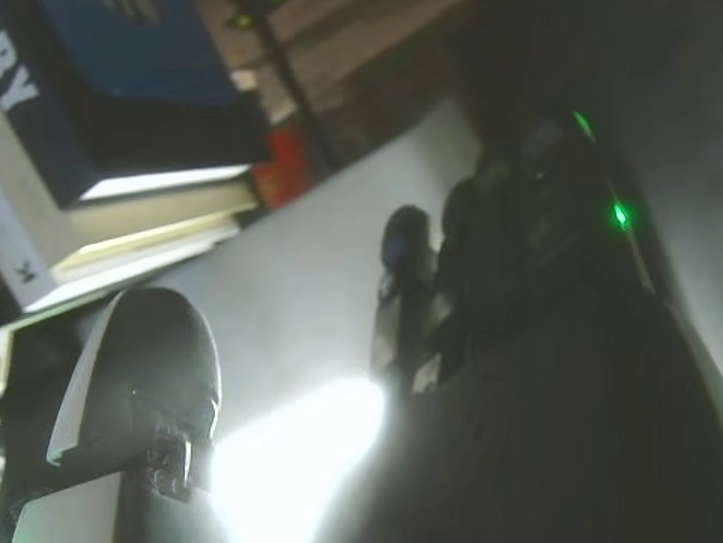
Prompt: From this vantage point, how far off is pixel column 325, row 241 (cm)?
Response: Looks like 48.7 cm.

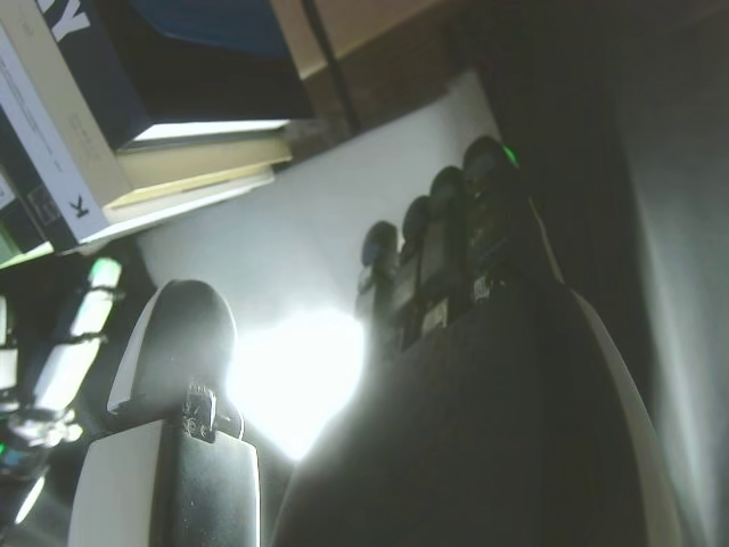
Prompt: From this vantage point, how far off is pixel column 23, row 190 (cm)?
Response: Looks like 21.4 cm.

